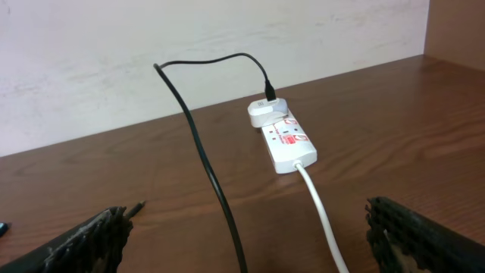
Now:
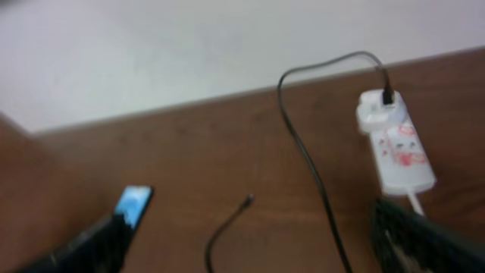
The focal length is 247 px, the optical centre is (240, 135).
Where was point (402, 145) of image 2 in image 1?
[288, 132]
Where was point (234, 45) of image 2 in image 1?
[134, 69]
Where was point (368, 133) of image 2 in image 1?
[259, 128]
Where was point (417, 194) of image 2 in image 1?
[305, 168]
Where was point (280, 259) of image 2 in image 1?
[169, 258]
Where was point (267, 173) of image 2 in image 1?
[163, 179]
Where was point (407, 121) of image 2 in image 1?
[290, 116]
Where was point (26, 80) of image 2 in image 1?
out of view
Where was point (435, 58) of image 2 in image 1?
[309, 83]
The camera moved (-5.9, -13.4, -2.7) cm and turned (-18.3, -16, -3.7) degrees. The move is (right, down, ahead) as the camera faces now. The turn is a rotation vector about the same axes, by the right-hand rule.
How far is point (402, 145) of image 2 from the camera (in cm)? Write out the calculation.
In image 1: (288, 132)
Lens distortion: small
Corrected for the turn = (288, 132) rotated by (18.3, 16, 3.7) degrees = (375, 51)
Disparity in y = 51 − 145 = -94 px
Pixels from centre = 51 − 135 = -84 px
Depth = (focal length × move down − pixels from centre × move ahead) / disparity = (247 × (-13.4) − (-84) × (-2.7)) / (-94) = (-3309.8 − 226.8) / (-94) = -3536.6 / (-94) = 37.6 cm
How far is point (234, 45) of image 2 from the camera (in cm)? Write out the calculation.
In image 1: (134, 69)
Lens distortion: small
Corrected for the turn = (134, 69) rotated by (18.3, 16, 3.7) degrees = (207, -23)
Disparity in y = -23 − 45 = -68 px
Pixels from centre = -23 − 135 = -158 px
Depth = (focal length × move down − pixels from centre × move ahead) / disparity = (247 × (-13.4) − (-158) × (-2.7)) / (-68) = (-3309.8 − 426.6) / (-68) = -3736.4 / (-68) = 54.9 cm
